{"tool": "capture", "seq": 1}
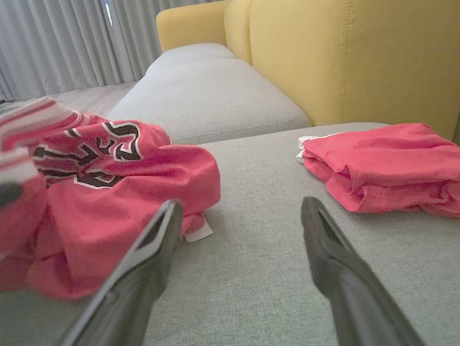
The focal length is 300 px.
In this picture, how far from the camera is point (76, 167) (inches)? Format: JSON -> {"estimate_in": 9.4}
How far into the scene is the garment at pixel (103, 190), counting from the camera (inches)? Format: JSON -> {"estimate_in": 8.8}
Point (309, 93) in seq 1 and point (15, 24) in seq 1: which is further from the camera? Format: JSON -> {"estimate": "point (15, 24) in seq 1"}
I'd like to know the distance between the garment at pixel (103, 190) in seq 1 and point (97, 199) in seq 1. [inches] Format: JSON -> {"estimate_in": 0.4}
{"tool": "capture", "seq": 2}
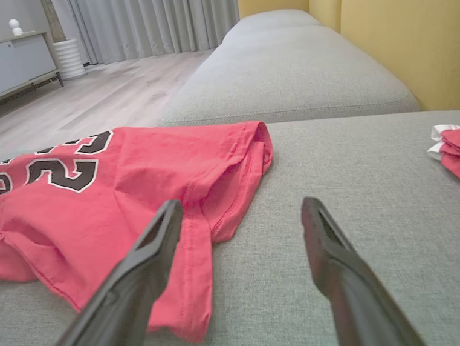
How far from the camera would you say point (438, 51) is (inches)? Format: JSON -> {"estimate_in": 21.1}
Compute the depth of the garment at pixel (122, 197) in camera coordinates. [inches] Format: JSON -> {"estimate_in": 9.2}
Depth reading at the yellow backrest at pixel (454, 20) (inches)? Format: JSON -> {"estimate_in": 19.2}
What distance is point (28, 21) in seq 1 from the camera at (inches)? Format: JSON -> {"estimate_in": 125.1}
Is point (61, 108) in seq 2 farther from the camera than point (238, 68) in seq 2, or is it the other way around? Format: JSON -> {"estimate": "point (61, 108) in seq 2"}
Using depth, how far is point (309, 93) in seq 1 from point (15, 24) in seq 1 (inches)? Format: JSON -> {"estimate_in": 146.8}
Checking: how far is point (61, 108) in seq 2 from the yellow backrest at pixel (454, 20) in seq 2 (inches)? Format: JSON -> {"estimate_in": 91.7}
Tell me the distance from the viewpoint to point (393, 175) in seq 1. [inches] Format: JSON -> {"estimate_in": 9.6}
